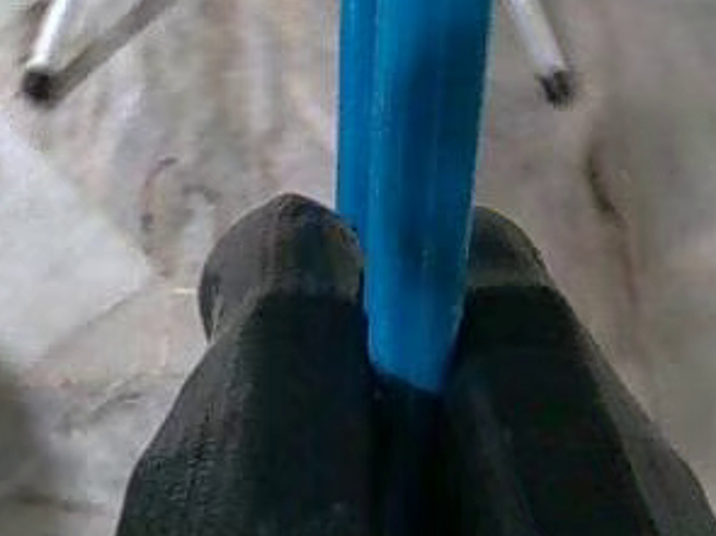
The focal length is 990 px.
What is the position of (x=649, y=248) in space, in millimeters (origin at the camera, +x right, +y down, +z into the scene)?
(254, -19, 890)

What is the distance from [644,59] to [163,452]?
3.171 feet

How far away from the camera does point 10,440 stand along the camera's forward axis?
818mm

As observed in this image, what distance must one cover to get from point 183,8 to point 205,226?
0.246m

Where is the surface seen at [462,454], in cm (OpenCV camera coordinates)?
(0.6, 1.2, 6.4)

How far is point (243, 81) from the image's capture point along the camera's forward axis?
0.939 meters

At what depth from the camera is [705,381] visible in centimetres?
85.7

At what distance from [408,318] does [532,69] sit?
3.012 ft

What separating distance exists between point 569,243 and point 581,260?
1.8 centimetres

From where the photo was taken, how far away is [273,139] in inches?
36.05

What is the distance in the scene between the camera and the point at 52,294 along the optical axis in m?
0.855

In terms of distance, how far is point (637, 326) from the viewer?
867 mm

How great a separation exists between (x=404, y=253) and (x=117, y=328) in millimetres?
812

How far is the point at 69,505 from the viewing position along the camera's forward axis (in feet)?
2.640

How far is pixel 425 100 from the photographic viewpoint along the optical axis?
0.062 m

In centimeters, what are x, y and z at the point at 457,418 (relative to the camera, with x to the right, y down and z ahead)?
(0.6, 1.0, 6.6)

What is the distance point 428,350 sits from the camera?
0.069 metres
